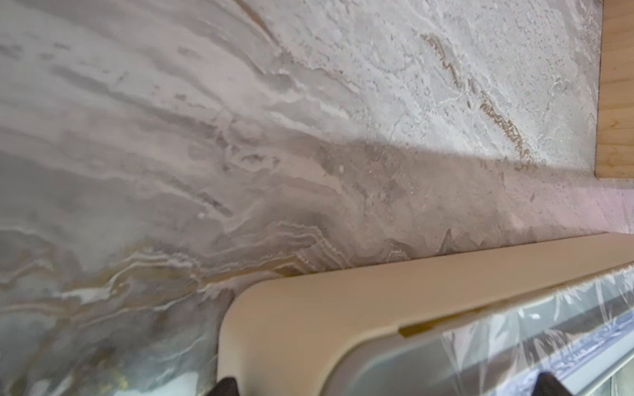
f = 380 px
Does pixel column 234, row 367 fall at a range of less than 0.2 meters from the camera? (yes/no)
yes
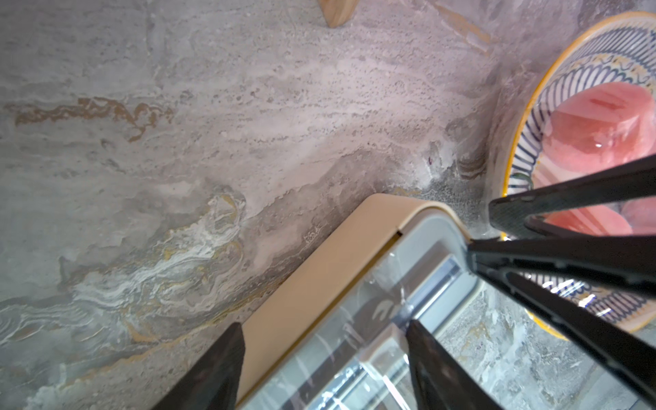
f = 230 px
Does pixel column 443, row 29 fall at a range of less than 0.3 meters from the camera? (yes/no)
yes
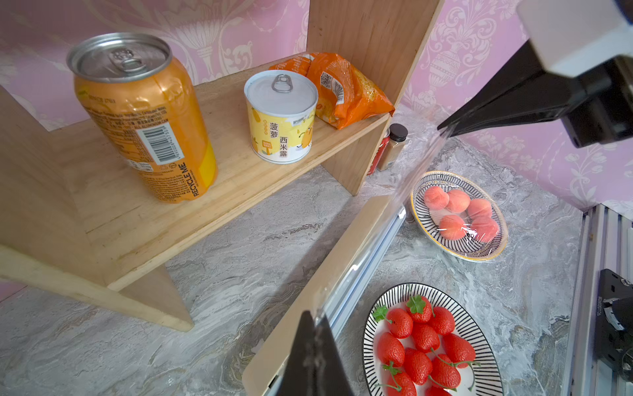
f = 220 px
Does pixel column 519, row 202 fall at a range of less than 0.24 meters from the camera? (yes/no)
no
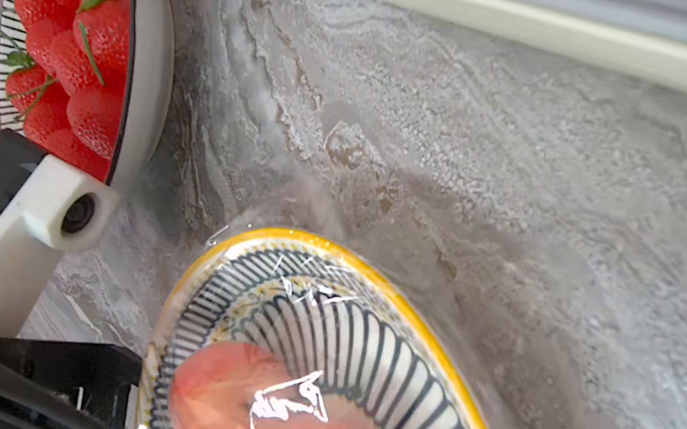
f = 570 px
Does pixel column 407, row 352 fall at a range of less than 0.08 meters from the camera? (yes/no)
no
